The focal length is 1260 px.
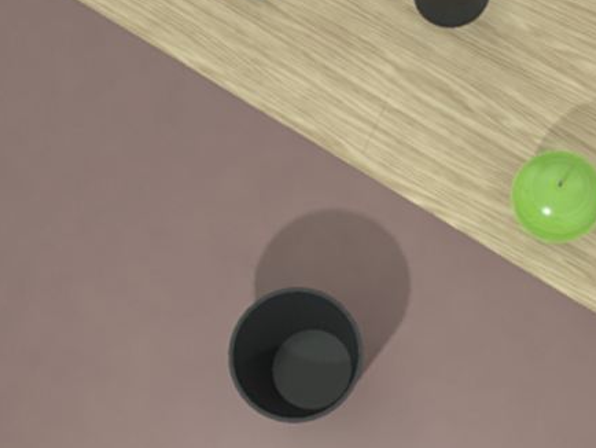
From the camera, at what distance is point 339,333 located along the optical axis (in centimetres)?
90.1

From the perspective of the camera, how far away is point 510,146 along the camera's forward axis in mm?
939

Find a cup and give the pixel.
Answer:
[295, 355]

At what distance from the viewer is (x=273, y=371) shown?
3.026ft

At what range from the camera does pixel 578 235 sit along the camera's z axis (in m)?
0.879

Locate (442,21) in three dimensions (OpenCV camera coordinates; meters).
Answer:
(0.111, -0.155, 0.957)

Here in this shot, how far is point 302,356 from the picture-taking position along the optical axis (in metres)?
0.922

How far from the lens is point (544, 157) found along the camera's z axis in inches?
34.64

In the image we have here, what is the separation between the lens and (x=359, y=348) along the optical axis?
2.742 feet

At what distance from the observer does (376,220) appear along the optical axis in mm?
942

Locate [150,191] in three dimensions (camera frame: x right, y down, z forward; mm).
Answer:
(-114, -25, 974)

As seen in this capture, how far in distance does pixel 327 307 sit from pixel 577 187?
0.191 m
